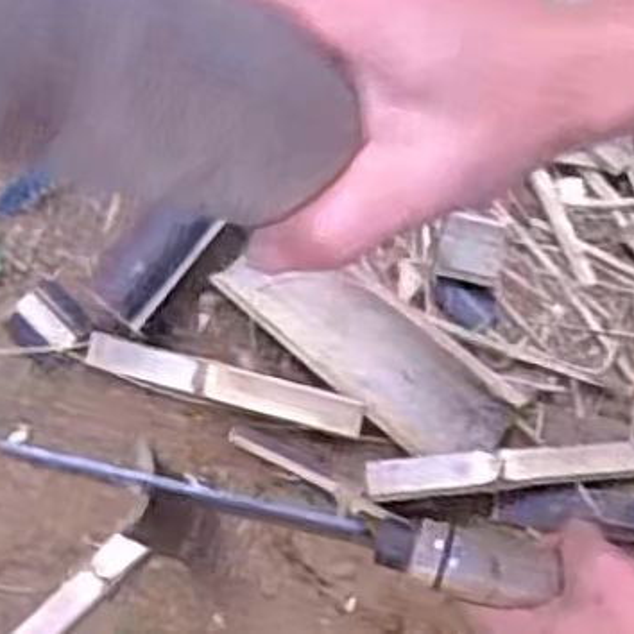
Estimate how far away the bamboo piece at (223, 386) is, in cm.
78.5
